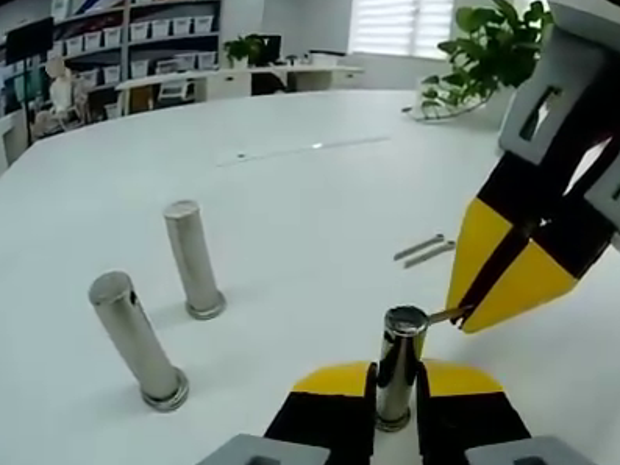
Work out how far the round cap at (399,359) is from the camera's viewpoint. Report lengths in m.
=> The round cap at (399,359) sits about 0.100 m away.
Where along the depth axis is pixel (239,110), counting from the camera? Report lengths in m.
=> I'd estimate 0.757 m.
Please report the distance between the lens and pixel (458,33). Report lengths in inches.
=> Looks like 94.3 in.
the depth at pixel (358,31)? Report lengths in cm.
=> I'd estimate 369.0 cm.
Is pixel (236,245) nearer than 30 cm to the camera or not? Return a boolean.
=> True
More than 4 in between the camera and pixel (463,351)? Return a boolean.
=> True
